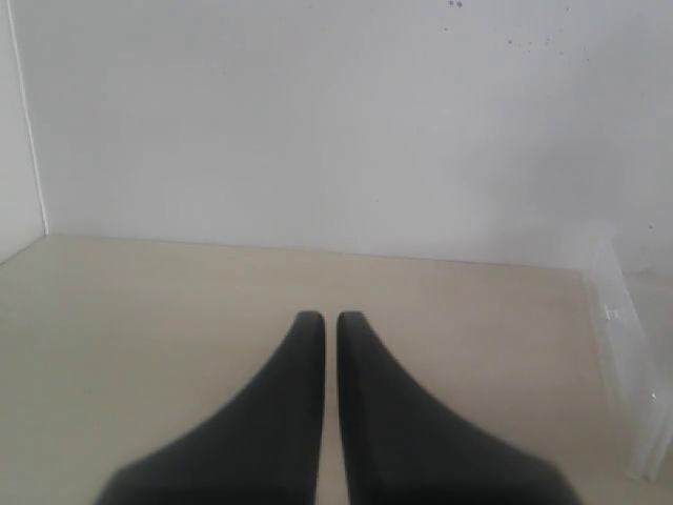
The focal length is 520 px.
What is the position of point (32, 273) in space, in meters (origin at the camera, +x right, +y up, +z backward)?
(-0.354, -0.051, -0.613)

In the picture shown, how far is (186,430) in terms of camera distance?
391mm

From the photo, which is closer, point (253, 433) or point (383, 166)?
point (253, 433)

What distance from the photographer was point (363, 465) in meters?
0.069

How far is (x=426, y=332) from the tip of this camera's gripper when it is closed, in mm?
415

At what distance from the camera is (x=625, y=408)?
0.424m

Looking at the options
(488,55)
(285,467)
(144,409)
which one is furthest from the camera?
(488,55)

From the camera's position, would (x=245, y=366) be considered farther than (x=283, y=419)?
Yes

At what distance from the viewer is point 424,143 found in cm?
59.2

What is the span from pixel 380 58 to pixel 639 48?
0.263 m

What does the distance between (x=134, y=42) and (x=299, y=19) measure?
19.1 cm

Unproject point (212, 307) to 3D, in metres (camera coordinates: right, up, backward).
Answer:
(-0.129, -0.083, -0.550)

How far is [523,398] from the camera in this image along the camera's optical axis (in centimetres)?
43.6

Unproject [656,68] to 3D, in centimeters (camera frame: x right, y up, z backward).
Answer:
(33.1, 16.5, -53.7)

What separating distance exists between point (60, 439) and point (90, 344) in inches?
4.70

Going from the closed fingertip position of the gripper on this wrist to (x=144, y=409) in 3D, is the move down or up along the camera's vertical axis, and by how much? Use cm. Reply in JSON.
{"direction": "down", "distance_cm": 11.0}

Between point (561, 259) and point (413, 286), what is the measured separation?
7.43 inches

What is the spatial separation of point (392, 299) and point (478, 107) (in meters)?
0.231

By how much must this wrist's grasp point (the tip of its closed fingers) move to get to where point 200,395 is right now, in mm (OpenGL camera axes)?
(-112, -104, -307)

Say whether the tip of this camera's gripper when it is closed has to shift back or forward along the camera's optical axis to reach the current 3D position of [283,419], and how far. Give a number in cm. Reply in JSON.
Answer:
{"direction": "back", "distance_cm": 4.9}

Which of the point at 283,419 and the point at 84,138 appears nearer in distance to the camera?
the point at 283,419

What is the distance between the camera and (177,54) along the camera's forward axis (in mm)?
586

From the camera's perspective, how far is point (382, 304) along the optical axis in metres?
0.563

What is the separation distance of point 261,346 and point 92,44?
398 millimetres

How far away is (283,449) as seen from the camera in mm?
62

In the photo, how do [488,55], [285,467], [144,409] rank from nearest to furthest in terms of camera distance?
[285,467] → [144,409] → [488,55]

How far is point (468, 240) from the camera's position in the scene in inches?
25.06
